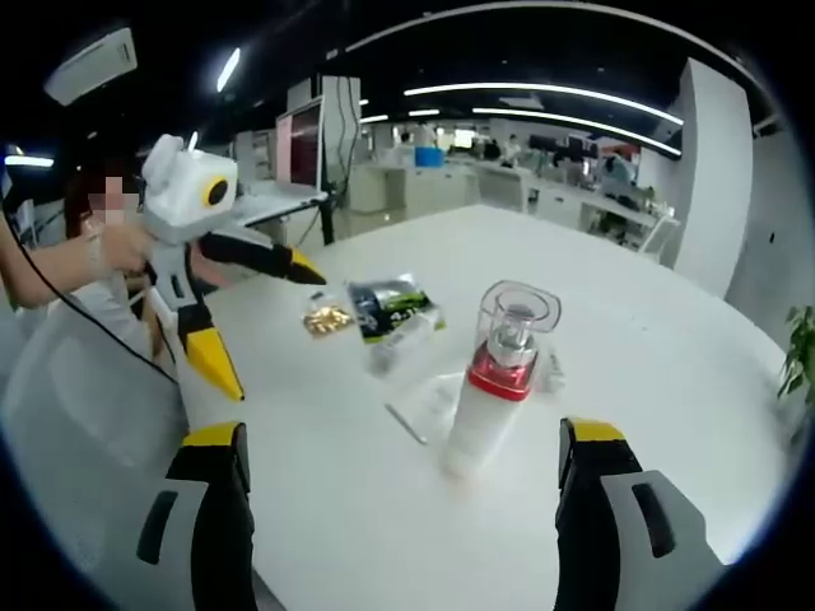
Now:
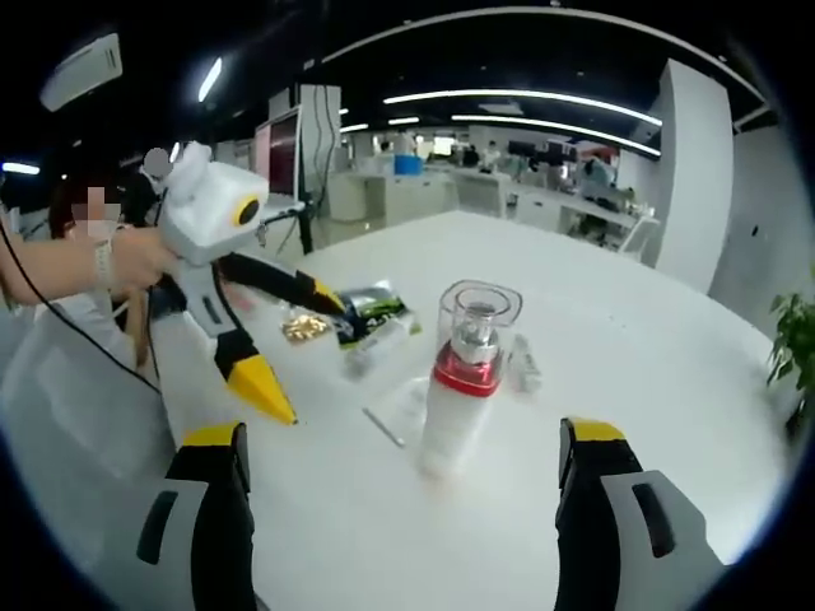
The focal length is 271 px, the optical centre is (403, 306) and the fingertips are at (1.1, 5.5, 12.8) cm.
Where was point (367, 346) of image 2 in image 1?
[392, 341]
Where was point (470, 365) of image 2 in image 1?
[505, 369]
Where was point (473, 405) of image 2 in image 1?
[504, 408]
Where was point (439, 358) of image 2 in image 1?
[475, 360]
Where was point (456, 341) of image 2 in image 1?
[492, 344]
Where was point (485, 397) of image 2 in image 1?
[518, 401]
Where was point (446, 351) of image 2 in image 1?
[481, 353]
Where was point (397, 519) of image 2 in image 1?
[417, 518]
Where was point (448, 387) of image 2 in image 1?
[481, 389]
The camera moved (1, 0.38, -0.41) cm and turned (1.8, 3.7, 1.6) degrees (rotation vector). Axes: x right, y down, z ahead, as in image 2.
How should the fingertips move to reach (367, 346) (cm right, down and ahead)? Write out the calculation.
Same point in image 1: (392, 341)
Lens distortion: small
With the camera's turn undone = (392, 341) rotated by (-1.8, -3.7, -1.6) degrees = (375, 350)
Parallax in x = 375 - 367 = 8 px, too small to triangulate
Estimated depth ≈ 30.8 cm
Right of the camera = (x - centre x) * depth / focal length = (367 - 403) * 30.8 / 271 = -4.1 cm
Down from the camera = (y - centre y) * depth / focal length = (346 - 306) * 30.8 / 271 = 4.5 cm
Offset = (right, down, depth) - fingertips = (-4.1, 4.5, 30.8) - (1.1, 5.5, 12.8) = (-5.2, -1.0, 18.0) cm
Would closing now pinch that exact spot? no
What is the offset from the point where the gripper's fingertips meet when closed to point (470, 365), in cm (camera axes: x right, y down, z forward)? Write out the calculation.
Same point in image 1: (505, 369)
Lens distortion: too large to triangulate
Estimated depth ≈ 13.5 cm
Right of the camera ≈ 3.5 cm
Down from the camera ≈ 3.1 cm
Offset = (right, down, depth) - fingertips = (3.5, 3.1, 13.5) - (1.1, 5.5, 12.8) = (2.4, -2.4, 0.7) cm
Would closing now pinch that exact spot? no
